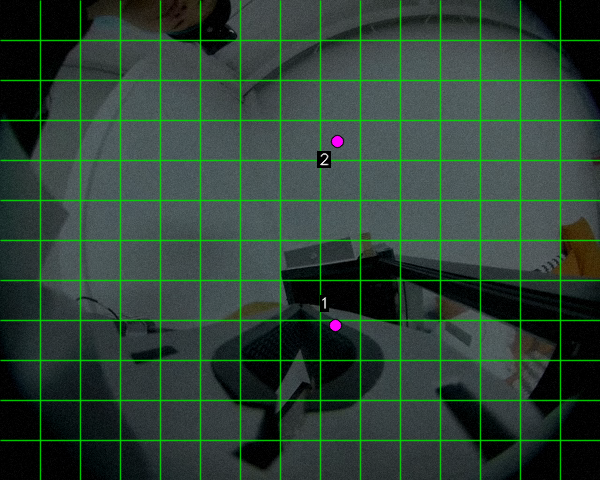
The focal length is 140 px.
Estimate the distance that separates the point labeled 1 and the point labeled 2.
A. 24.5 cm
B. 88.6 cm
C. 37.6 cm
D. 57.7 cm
B
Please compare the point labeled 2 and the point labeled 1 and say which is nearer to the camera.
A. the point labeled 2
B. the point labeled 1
B
